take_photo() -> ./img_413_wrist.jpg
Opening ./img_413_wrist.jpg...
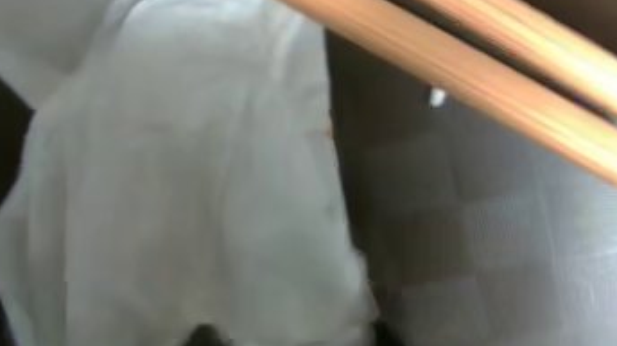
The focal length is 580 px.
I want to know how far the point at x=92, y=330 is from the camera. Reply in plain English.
The distance from the camera to the point at x=92, y=330 is 3.6 inches.
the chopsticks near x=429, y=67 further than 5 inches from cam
Nope
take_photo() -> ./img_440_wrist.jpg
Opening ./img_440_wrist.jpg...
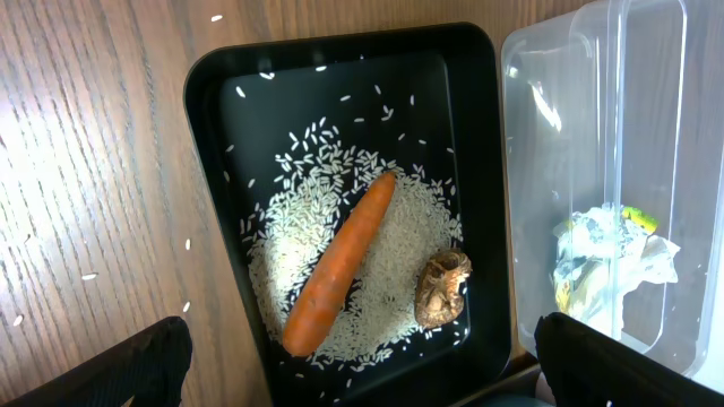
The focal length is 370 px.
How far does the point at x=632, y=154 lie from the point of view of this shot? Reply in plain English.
The point at x=632, y=154 has a depth from the camera of 14.7 inches.
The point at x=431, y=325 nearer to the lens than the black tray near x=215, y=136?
Nope
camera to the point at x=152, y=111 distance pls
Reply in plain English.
Judging by eye, the point at x=152, y=111 is 7.8 inches from the camera.
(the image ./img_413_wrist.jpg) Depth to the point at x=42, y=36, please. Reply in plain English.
From where the picture was taken, the point at x=42, y=36 is about 3.5 inches away.
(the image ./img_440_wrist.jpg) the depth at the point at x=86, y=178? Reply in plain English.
Along the camera's viewing axis, the point at x=86, y=178 is 7.6 inches out.
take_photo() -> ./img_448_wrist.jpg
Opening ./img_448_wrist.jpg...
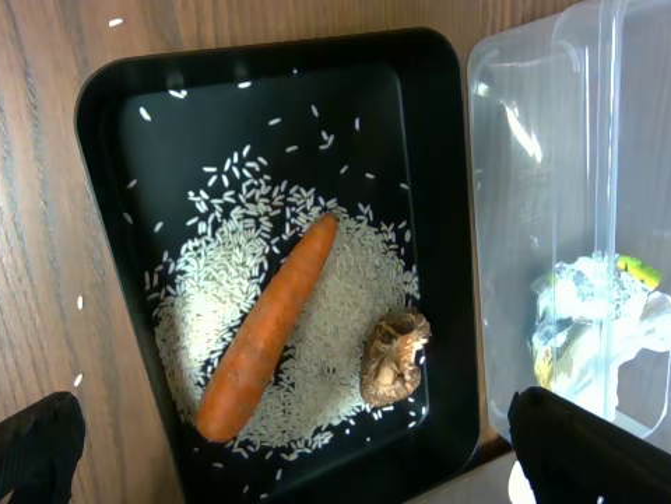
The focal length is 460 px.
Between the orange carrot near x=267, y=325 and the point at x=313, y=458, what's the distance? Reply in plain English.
distance from the orange carrot near x=267, y=325 to the point at x=313, y=458 is roughly 4.5 inches
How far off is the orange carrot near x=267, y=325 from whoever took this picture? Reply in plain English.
In this image, the depth of the orange carrot near x=267, y=325 is roughly 9.3 inches.
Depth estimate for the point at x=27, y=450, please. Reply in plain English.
The point at x=27, y=450 lies at roughly 2.8 inches from the camera.
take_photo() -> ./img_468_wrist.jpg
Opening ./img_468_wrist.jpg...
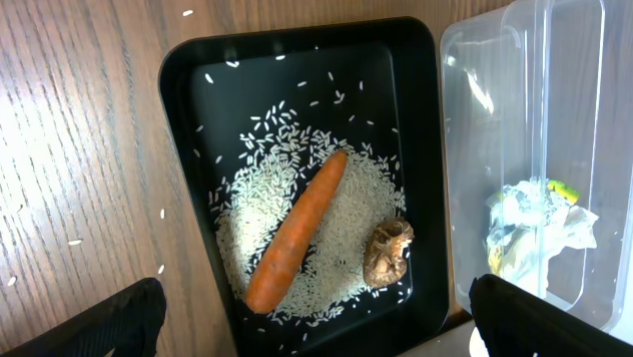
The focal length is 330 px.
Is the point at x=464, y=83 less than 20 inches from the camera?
Yep
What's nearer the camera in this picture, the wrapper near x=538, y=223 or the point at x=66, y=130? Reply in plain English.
Between the wrapper near x=538, y=223 and the point at x=66, y=130, the one more in the foreground is the point at x=66, y=130.
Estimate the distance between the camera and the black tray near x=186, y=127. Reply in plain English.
The camera is separated from the black tray near x=186, y=127 by 8.3 inches.
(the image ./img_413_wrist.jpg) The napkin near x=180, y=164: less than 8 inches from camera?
Yep
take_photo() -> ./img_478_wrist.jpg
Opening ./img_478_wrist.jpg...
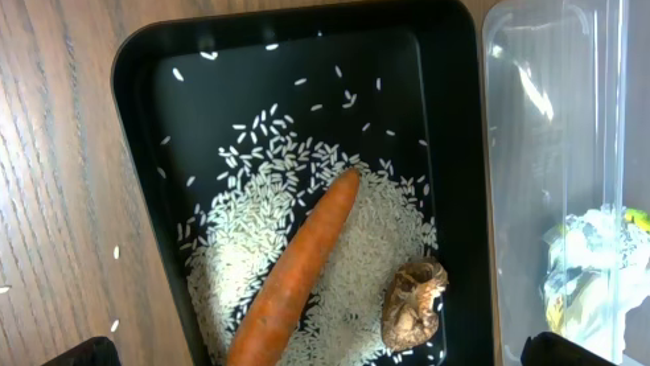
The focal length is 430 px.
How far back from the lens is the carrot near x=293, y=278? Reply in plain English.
The z-distance from the camera to the carrot near x=293, y=278 is 9.2 inches.
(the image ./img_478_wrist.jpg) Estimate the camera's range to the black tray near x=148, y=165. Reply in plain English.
The camera depth at the black tray near x=148, y=165 is 8.3 inches.
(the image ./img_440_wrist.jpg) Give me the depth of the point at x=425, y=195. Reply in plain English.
Judging by eye, the point at x=425, y=195 is 10.9 inches from the camera.
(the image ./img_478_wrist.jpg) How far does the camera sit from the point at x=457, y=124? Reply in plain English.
The point at x=457, y=124 has a depth from the camera of 10.3 inches.
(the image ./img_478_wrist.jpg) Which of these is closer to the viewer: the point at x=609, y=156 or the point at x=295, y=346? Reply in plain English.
Between the point at x=609, y=156 and the point at x=295, y=346, the lens is nearest to the point at x=295, y=346.
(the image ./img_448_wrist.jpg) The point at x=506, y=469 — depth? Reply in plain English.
The point at x=506, y=469 appears at a camera distance of 15.5 inches.
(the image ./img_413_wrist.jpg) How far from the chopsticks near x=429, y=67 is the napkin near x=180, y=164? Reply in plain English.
The straight-line distance between the napkin near x=180, y=164 and the chopsticks near x=429, y=67 is 1.5 inches.
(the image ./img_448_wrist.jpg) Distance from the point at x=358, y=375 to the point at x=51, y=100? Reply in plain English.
Measured point to point, the point at x=51, y=100 and the point at x=358, y=375 are 9.0 inches apart.
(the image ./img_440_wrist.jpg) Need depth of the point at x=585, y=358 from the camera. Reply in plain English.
Judging by eye, the point at x=585, y=358 is 3.0 inches from the camera.
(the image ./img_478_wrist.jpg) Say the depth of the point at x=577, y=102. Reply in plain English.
Looking through the camera, the point at x=577, y=102 is about 12.9 inches away.
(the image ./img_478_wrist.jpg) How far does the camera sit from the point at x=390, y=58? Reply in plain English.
The camera sees the point at x=390, y=58 at a depth of 10.3 inches.
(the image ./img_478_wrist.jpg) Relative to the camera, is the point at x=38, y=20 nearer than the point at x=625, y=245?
Yep
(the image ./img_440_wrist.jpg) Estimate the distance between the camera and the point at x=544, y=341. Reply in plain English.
The point at x=544, y=341 appears at a camera distance of 3.6 inches.
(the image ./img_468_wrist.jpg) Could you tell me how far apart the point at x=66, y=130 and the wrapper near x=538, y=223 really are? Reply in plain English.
The estimated distance from the wrapper near x=538, y=223 to the point at x=66, y=130 is 15.5 inches.
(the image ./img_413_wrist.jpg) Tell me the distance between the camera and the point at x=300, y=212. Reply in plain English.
Along the camera's viewing axis, the point at x=300, y=212 is 3.3 inches out.
